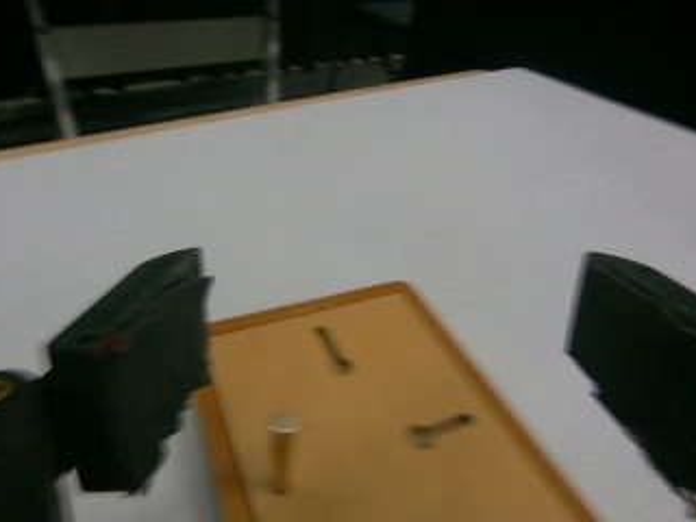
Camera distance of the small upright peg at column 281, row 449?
The depth is 142 mm.
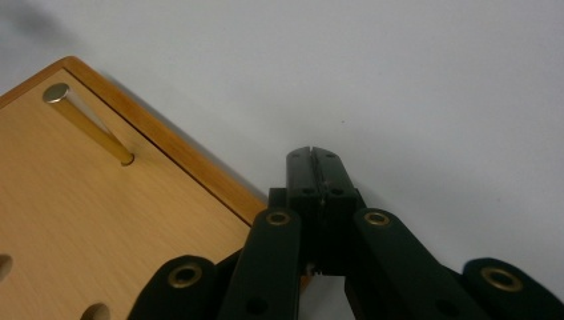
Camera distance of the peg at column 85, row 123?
The depth is 94 mm.
